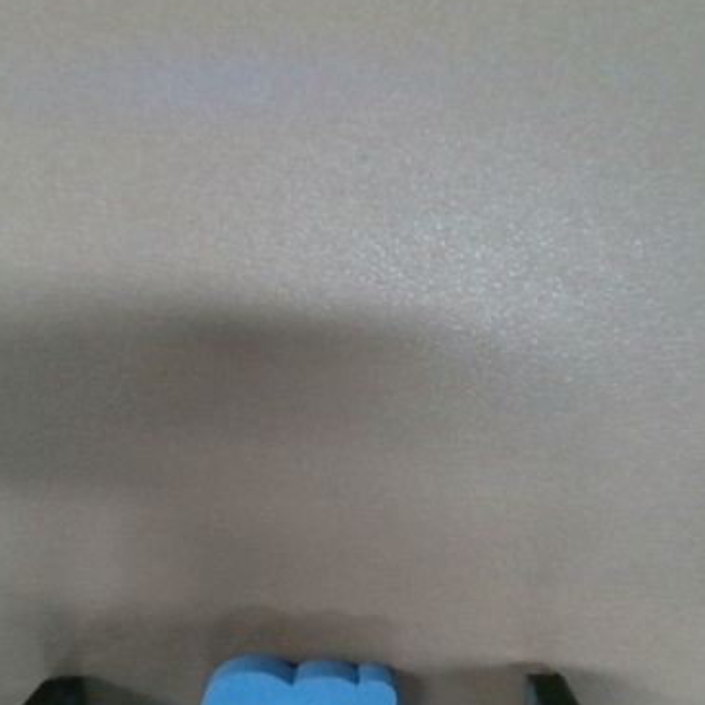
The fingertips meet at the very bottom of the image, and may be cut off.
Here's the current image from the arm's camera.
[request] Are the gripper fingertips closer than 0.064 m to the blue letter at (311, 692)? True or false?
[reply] true
